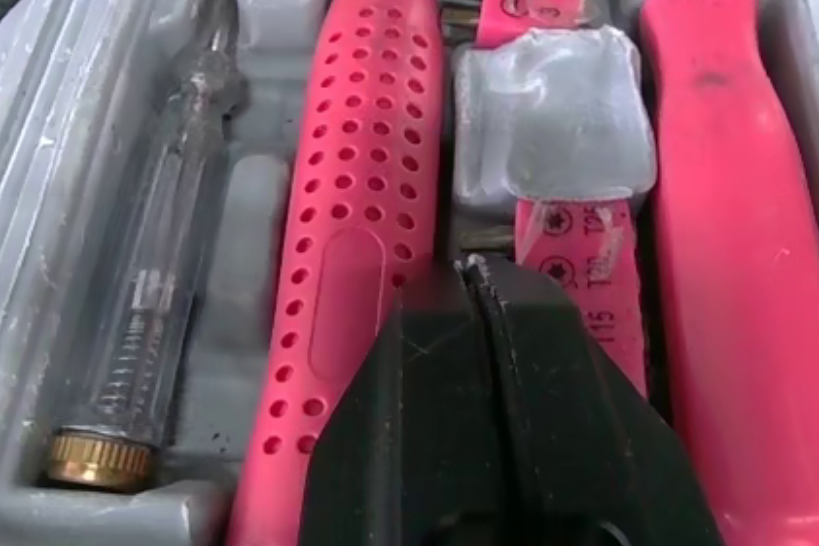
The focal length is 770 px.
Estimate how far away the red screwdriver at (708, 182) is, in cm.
10.2
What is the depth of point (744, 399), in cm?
8.7
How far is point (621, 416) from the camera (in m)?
0.063
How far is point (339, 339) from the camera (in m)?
0.092
